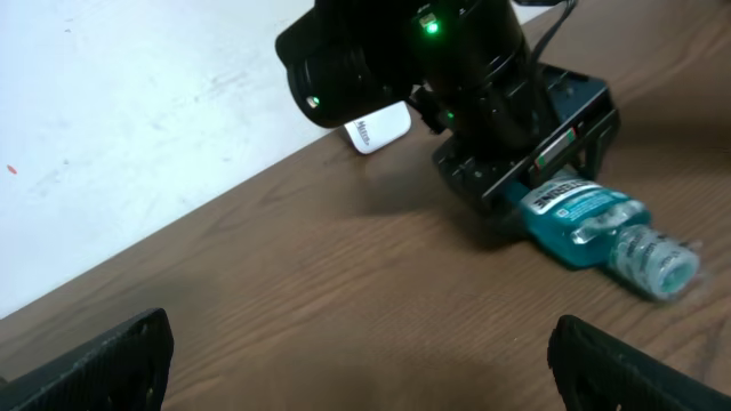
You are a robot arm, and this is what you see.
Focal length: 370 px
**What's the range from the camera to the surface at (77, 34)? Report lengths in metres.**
~0.444 metres

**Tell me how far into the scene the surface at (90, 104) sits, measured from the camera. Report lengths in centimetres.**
~47.6 centimetres

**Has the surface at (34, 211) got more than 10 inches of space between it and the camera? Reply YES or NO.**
YES

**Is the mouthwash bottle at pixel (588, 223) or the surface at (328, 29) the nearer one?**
the surface at (328, 29)

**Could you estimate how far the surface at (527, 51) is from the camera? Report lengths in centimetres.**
~19.5 centimetres

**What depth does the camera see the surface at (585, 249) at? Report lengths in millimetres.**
~240 millimetres

